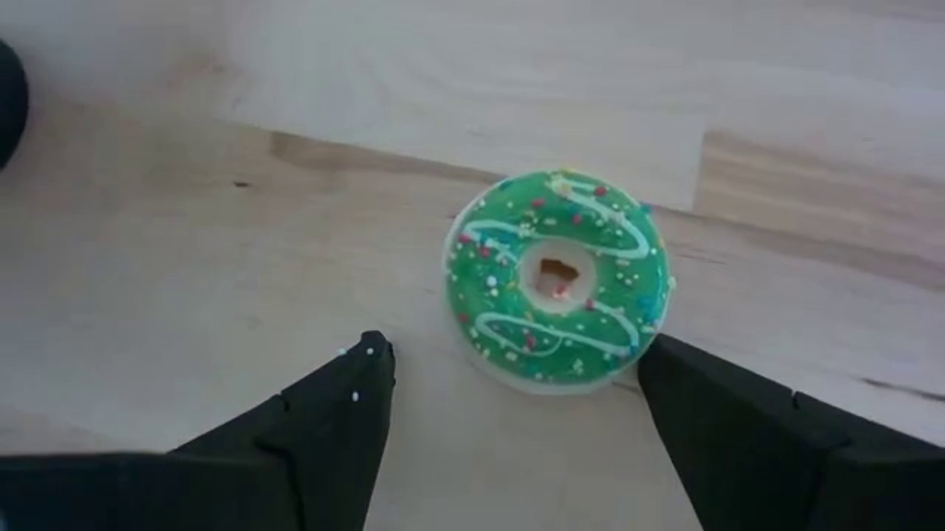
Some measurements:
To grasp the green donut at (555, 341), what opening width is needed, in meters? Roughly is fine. About 0.04 m.
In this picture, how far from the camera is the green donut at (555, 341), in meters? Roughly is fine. About 0.09 m.
